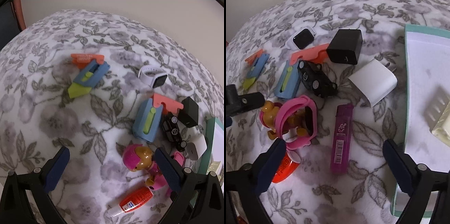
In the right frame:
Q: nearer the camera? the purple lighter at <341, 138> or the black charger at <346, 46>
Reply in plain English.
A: Of the purple lighter at <341, 138> and the black charger at <346, 46>, nearest the camera position is the purple lighter.
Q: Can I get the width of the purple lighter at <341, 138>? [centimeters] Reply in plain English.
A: Edge to edge, the purple lighter at <341, 138> spans 2.0 cm.
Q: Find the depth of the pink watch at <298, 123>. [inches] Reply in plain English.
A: The camera sees the pink watch at <298, 123> at a depth of 5.8 in.
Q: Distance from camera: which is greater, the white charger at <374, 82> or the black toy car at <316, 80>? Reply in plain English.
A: Between the white charger at <374, 82> and the black toy car at <316, 80>, the one lying at greater depth is the black toy car.
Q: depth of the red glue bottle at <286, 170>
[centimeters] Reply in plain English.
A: The estimated depth of the red glue bottle at <286, 170> from the camera is 13.8 cm.
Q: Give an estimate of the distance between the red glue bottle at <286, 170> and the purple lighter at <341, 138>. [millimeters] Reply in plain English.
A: The distance separating the red glue bottle at <286, 170> and the purple lighter at <341, 138> is roughly 80 mm.
